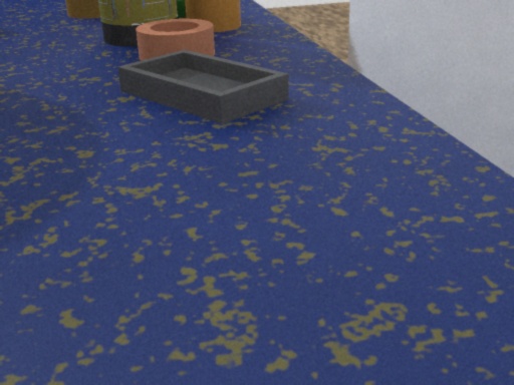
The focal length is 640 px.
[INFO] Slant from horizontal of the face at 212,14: 90°
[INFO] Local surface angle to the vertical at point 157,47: 0°
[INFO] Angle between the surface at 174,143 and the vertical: 90°
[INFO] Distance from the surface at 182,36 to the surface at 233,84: 0.072 m
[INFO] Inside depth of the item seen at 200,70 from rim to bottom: 0.009 m
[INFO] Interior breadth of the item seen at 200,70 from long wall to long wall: 0.038 m
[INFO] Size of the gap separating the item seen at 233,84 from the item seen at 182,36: 0.019 m
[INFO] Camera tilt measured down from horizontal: 26°
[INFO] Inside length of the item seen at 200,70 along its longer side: 0.074 m
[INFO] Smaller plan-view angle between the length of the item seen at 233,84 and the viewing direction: 45°
